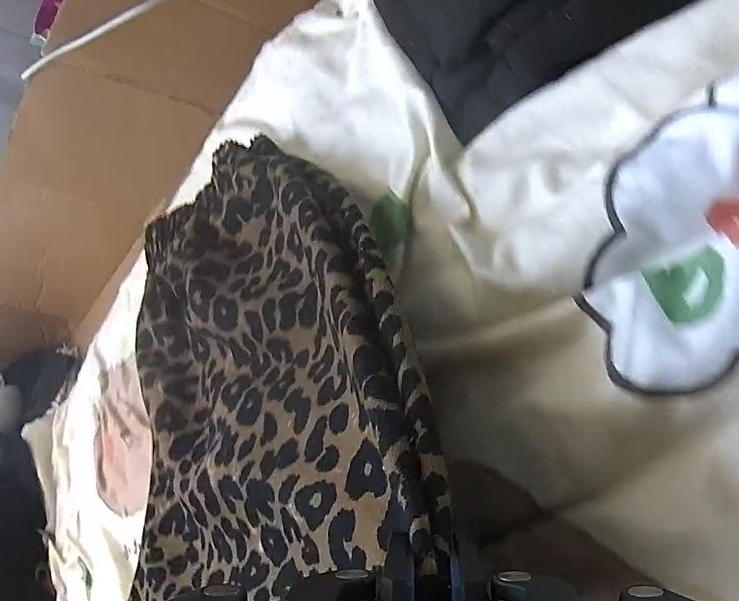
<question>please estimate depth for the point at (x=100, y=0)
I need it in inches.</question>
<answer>18.1</answer>
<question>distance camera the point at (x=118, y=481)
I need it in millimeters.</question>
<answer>549</answer>
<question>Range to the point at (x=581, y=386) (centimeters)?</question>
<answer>19.8</answer>
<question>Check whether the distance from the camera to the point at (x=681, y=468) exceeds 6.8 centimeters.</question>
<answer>Yes.</answer>
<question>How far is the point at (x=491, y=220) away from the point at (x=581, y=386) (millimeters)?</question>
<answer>95</answer>
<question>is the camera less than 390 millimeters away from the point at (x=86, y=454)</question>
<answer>No.</answer>
